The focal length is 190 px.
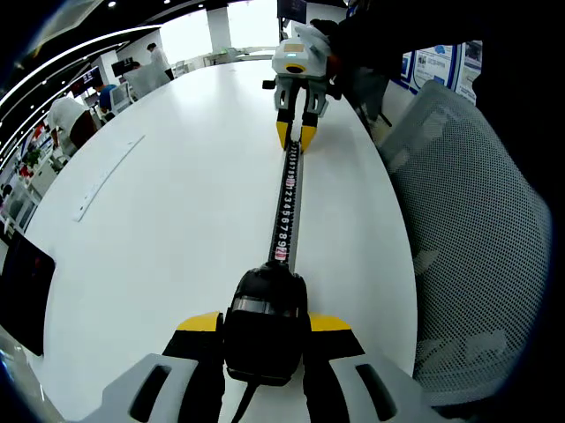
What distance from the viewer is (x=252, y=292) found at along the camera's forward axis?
9.8cm

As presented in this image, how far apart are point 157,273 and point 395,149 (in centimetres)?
43.1

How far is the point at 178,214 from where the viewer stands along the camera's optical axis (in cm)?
23.3

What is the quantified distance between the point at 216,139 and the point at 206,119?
0.431 ft

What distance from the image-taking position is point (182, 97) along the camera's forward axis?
1.900ft

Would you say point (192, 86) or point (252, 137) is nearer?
point (252, 137)

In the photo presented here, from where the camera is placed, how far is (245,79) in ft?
2.122

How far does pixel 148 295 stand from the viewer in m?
0.171

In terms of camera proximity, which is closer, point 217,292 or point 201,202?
point 217,292

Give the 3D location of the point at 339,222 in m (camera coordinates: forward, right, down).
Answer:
(0.217, 0.082, -0.001)

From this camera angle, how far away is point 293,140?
12.58 inches

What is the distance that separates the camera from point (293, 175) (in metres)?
0.257

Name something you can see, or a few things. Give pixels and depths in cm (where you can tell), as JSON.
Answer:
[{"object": "tape measure case", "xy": [267, 322], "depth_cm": 8.4}, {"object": "mesh chair", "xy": [468, 221]}]

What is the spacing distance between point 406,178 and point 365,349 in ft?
0.869

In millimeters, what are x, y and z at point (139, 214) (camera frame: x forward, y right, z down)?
(238, -204, -13)

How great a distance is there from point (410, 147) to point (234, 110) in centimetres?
41.7

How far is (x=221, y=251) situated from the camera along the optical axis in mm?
202
